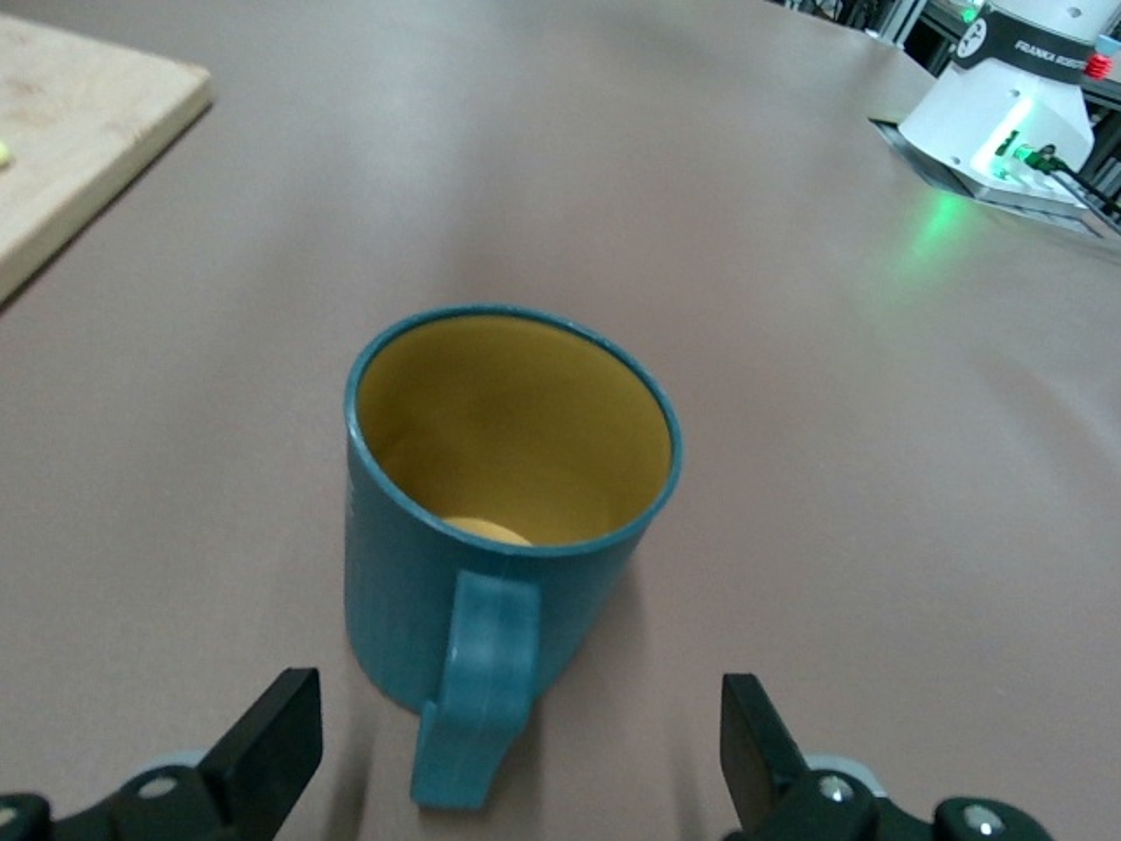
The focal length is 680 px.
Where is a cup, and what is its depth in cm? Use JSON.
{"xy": [515, 445], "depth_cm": 21.8}
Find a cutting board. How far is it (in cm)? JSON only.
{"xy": [91, 109], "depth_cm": 34.8}
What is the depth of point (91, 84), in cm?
36.5
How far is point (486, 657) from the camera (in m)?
0.136
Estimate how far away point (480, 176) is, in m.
0.449
